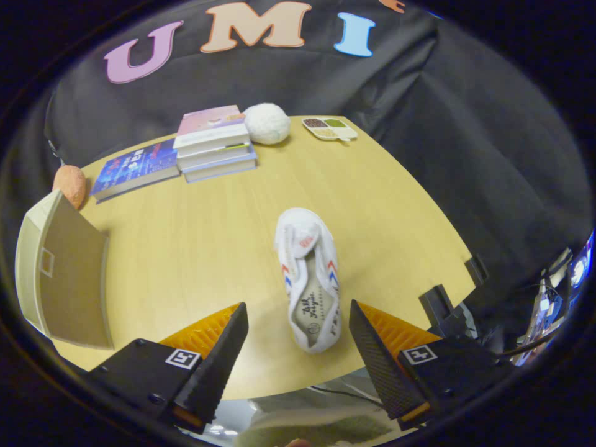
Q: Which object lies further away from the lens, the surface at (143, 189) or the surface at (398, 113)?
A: The surface at (398, 113).
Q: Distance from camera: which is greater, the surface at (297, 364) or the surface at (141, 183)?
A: The surface at (141, 183).
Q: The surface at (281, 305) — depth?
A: 26.7 cm.
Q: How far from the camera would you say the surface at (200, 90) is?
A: 49.9 cm.
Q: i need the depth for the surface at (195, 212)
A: 36.3 cm.
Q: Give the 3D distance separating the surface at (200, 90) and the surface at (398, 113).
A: 87.1 cm.
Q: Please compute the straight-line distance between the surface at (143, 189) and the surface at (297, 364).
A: 51.7 cm.
